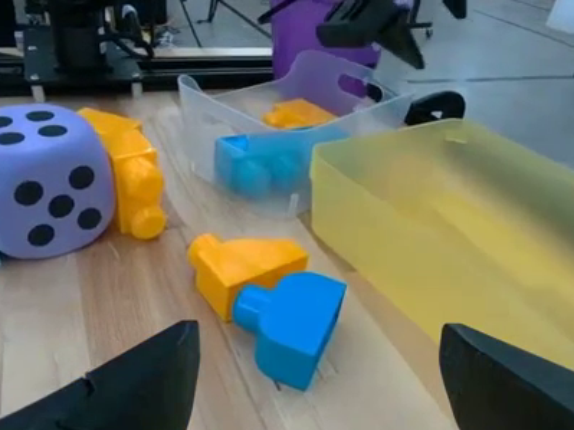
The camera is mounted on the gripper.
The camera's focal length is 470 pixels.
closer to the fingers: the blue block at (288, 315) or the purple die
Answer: blue block
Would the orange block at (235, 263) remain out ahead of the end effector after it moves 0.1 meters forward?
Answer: Yes.
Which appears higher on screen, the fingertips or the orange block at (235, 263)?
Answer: The orange block at (235, 263).
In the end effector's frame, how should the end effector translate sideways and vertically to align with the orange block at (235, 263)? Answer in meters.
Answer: 0.038 left, then 0.048 down
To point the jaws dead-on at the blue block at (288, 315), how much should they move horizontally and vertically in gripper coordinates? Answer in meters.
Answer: 0.006 left, then 0.065 down
